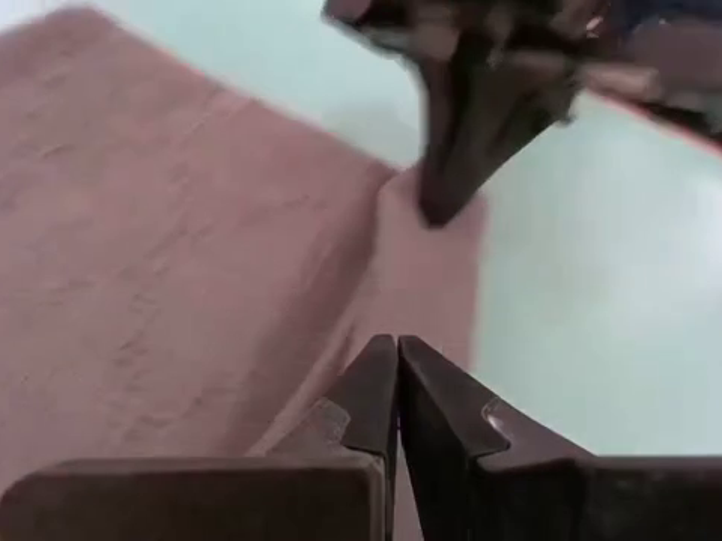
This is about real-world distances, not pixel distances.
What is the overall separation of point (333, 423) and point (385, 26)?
21.8 cm

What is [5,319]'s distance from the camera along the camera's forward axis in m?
0.194

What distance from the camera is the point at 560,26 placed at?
0.199 m

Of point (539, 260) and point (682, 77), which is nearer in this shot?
point (682, 77)

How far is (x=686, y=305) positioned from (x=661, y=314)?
2.8cm

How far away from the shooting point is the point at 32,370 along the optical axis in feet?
0.604

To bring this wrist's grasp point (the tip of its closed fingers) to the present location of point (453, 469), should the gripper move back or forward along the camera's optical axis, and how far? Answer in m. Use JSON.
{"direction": "back", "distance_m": 0.044}

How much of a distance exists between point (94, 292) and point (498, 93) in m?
0.200

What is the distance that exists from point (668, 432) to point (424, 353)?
0.753 feet

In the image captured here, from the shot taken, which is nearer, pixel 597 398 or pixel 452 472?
pixel 452 472

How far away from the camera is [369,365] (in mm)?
87

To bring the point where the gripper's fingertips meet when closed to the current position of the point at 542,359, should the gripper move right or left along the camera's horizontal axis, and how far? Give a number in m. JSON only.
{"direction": "right", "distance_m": 0.092}

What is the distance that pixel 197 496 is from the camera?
0.035m

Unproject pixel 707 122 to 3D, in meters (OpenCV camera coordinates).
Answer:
(0.127, -0.054, 0.180)

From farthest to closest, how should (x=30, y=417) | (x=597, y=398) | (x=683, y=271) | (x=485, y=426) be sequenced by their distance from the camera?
1. (x=683, y=271)
2. (x=597, y=398)
3. (x=30, y=417)
4. (x=485, y=426)

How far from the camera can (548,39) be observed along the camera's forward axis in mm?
206

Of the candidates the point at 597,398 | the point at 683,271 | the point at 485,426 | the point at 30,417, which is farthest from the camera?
the point at 683,271

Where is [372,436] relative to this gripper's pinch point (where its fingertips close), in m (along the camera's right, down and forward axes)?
(-0.006, 0.001, -0.047)

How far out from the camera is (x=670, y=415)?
264mm

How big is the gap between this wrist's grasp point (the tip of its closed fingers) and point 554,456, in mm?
54

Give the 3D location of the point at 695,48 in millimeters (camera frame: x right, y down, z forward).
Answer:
(122, -81, 179)

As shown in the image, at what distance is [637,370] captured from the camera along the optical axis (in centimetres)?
28.0

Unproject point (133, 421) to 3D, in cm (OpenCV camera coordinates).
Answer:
(-8.8, 5.8, 18.3)

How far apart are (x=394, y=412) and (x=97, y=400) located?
6.10 inches

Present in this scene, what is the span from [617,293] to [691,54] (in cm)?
17.8

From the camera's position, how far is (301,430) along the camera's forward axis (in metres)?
0.065

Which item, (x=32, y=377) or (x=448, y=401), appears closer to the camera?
(x=448, y=401)
